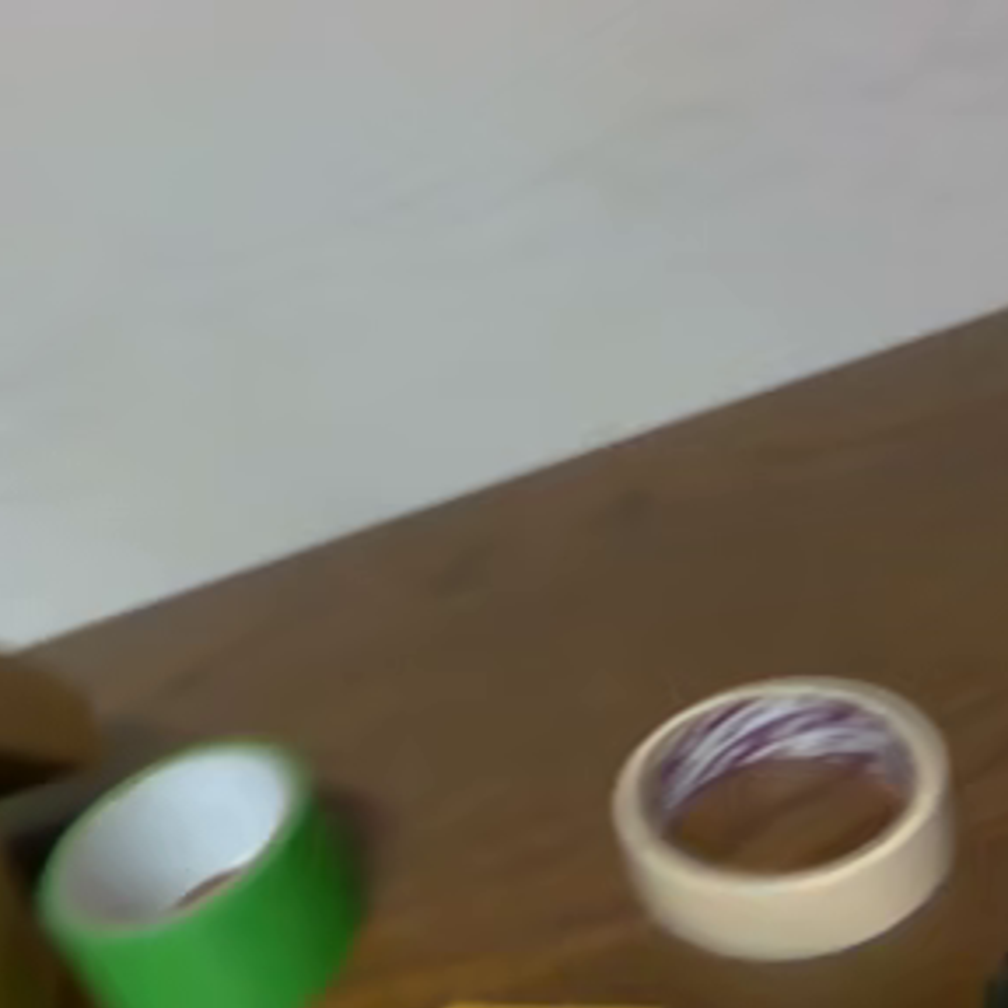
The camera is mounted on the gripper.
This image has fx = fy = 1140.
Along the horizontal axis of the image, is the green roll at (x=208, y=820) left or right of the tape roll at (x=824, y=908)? Left
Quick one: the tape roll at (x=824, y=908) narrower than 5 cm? Nope
